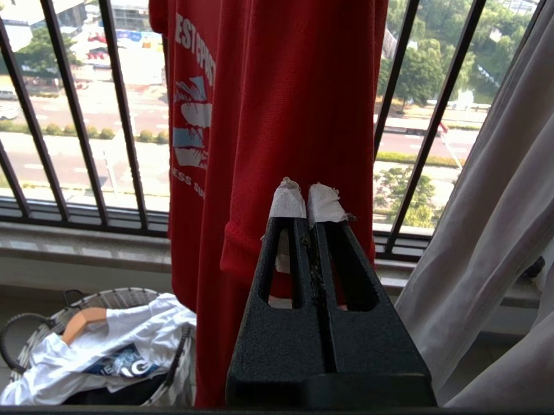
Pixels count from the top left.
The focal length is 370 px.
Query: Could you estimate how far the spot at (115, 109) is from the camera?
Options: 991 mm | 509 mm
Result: 991 mm
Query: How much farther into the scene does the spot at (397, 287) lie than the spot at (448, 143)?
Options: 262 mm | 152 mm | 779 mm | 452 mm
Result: 152 mm
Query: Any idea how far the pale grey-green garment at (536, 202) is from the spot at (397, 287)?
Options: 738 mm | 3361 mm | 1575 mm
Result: 738 mm
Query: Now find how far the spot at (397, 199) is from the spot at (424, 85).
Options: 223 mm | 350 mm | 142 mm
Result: 350 mm
